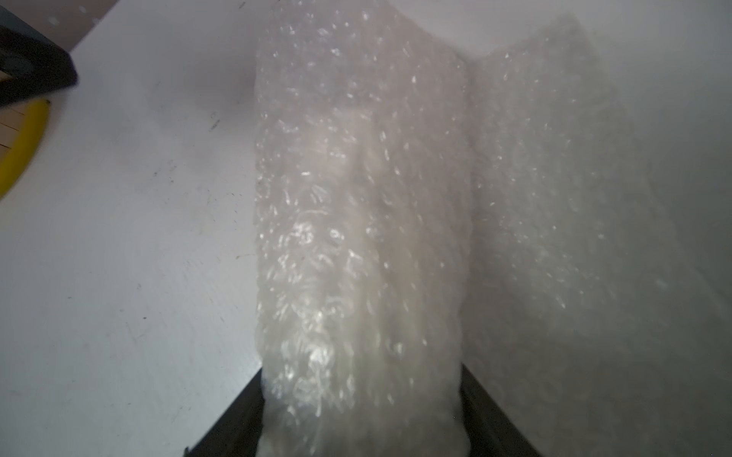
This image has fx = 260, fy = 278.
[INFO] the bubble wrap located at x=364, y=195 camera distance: 2.5 inches
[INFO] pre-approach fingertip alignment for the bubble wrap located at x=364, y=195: 0.0 inches to the left, then 2.6 inches up
